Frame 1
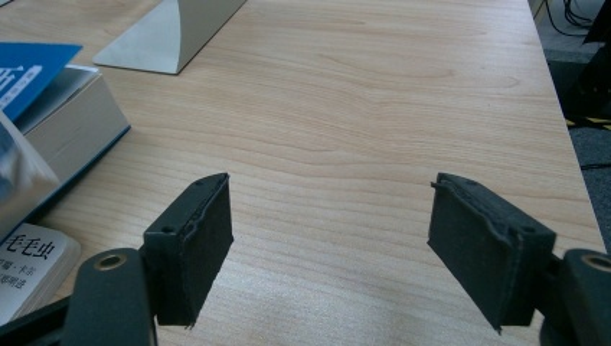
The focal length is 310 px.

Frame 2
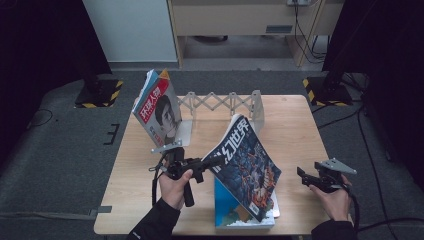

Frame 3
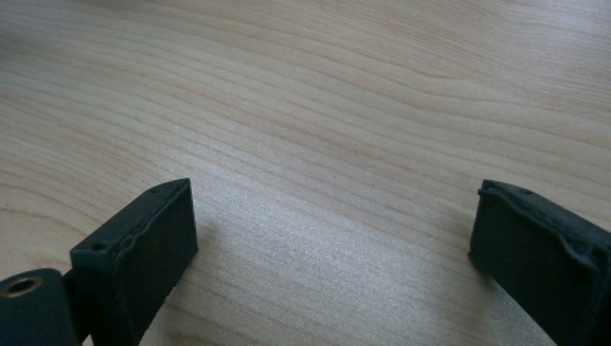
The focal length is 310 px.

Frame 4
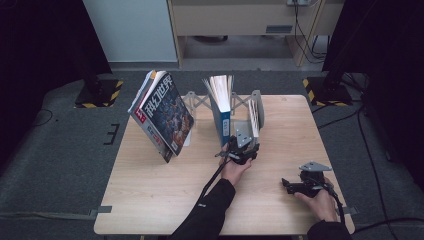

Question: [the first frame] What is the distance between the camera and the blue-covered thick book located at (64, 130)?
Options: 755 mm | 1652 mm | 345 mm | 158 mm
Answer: 158 mm

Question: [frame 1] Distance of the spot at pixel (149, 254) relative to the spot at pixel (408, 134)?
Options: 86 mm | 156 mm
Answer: 156 mm

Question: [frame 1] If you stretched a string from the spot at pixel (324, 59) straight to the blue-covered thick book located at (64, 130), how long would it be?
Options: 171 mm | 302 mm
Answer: 171 mm

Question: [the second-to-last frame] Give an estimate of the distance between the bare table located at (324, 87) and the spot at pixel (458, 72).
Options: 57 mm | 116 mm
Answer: 57 mm

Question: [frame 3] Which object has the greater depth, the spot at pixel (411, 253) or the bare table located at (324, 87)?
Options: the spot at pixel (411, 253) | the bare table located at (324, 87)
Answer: the bare table located at (324, 87)

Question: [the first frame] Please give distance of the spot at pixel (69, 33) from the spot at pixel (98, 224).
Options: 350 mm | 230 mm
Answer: 230 mm

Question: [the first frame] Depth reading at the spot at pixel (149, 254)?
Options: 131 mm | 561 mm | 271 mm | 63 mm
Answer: 63 mm

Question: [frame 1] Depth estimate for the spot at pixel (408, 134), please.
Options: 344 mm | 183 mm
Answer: 183 mm

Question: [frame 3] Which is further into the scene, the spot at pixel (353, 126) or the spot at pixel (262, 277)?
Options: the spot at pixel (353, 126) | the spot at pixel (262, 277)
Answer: the spot at pixel (353, 126)

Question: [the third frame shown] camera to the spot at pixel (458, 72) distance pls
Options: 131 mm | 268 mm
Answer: 131 mm

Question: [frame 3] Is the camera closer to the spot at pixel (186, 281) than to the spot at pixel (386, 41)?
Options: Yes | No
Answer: Yes

